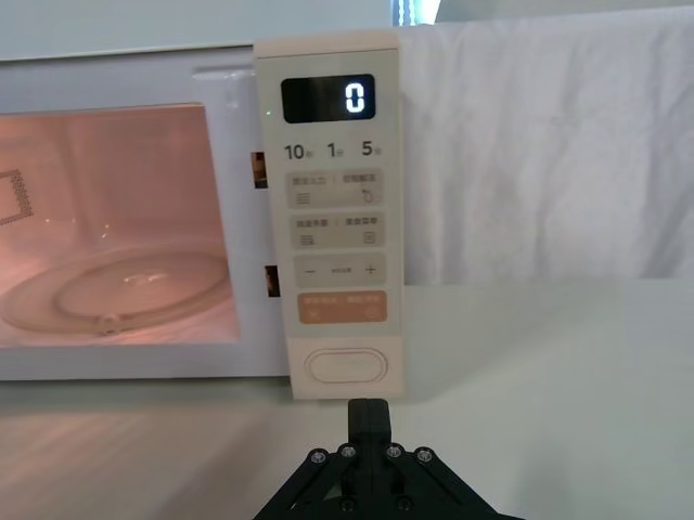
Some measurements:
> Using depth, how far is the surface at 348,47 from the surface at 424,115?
335mm
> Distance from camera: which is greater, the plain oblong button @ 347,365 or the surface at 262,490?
The plain oblong button @ 347,365
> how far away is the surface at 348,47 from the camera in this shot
230mm
